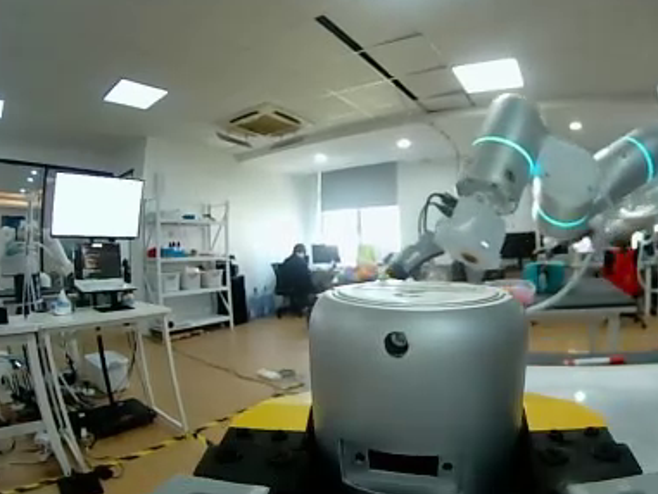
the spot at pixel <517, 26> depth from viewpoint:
209 cm
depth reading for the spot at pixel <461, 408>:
7 cm
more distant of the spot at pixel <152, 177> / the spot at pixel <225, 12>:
the spot at pixel <152, 177>
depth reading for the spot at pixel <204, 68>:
288 cm
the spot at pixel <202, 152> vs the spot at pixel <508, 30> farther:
the spot at pixel <202, 152>
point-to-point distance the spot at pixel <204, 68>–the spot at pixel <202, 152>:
227 cm
